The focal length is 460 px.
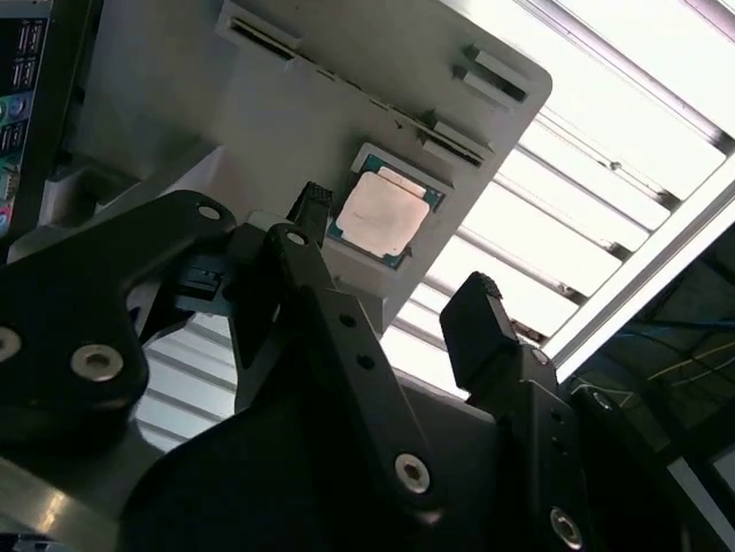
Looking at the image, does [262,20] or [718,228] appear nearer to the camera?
[262,20]

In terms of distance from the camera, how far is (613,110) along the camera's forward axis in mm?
247

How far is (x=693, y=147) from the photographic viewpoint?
0.256 meters

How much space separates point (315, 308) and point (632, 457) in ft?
0.246

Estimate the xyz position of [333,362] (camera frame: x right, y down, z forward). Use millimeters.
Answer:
(-5, 15, 77)

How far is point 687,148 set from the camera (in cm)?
25.7

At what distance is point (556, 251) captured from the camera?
28.9 centimetres

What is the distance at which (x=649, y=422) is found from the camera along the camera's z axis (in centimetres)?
146.0

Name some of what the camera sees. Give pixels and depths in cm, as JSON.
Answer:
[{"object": "cpu", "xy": [381, 214], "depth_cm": 25.6}]

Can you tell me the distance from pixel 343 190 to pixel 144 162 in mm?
115

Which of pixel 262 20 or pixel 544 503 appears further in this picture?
pixel 262 20

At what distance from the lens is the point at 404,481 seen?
6.2cm

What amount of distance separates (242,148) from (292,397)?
0.205m

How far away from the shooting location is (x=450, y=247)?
28.8 cm

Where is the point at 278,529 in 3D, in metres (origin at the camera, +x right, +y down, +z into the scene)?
(-0.011, 0.033, 0.059)

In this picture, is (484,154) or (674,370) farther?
(674,370)

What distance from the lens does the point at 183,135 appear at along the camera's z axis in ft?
0.823

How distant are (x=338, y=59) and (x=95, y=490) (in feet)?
0.729
